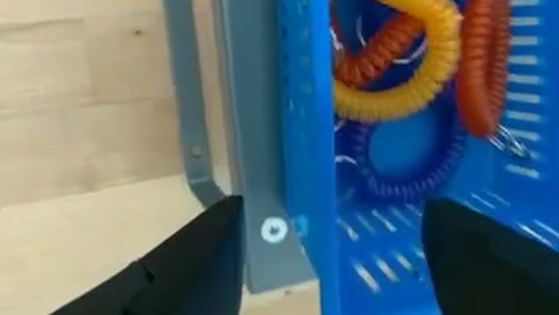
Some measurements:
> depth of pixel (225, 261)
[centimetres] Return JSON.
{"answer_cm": 8.6}
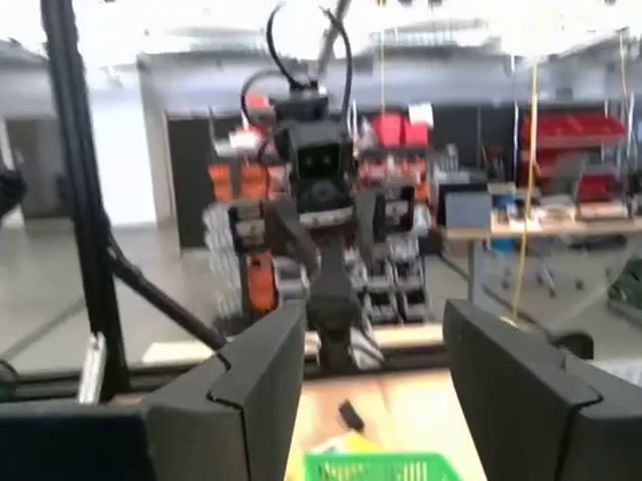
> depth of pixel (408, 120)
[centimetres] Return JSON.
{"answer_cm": 226.4}
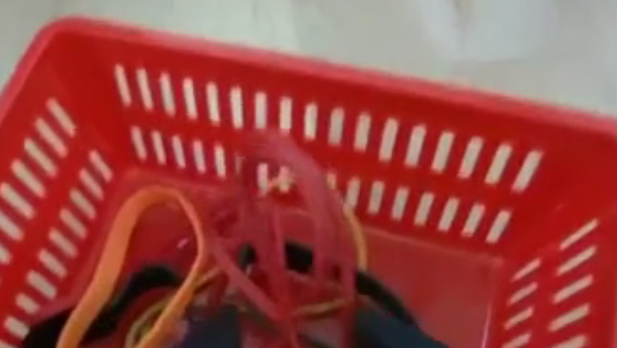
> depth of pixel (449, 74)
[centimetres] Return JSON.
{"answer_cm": 22.6}
